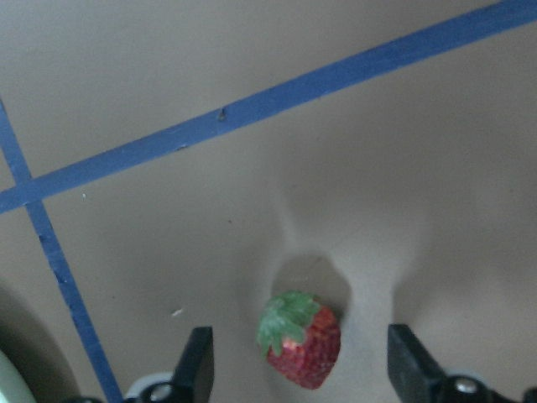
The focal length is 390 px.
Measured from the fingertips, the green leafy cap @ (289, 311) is 0.7 in away.
